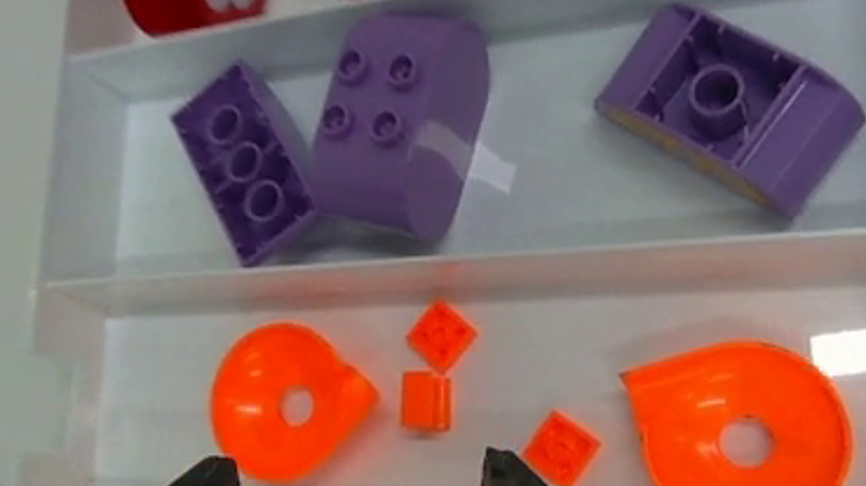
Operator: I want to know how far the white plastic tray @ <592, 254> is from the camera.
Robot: 233 mm
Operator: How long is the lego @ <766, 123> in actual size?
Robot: 59 mm
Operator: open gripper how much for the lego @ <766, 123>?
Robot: 34 mm
